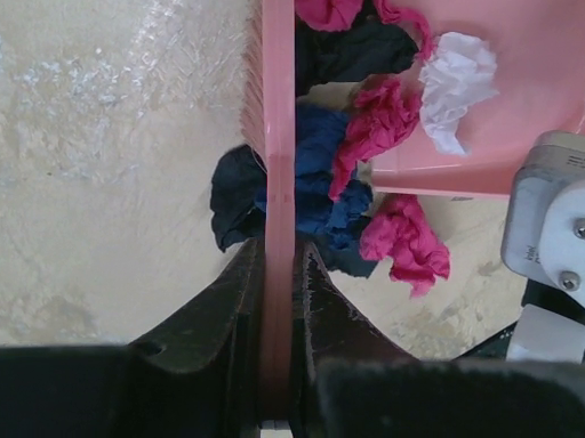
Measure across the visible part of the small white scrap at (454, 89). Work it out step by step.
Real size: about 5.9 cm
Endpoints: (431, 137), (480, 40)
Apparent size = sqrt((480 - 431)^2 + (137 - 40)^2) = 109 px
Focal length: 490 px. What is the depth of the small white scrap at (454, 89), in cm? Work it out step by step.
Distance from the camera = focal length * real size / apparent size = 490 * 5.9 / 109 = 26.5 cm
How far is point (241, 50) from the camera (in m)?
0.255
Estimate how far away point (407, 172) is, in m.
0.302
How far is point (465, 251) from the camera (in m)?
0.352
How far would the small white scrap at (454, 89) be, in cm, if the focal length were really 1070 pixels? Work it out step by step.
Distance from the camera = focal length * real size / apparent size = 1070 * 5.9 / 109 = 57.9 cm
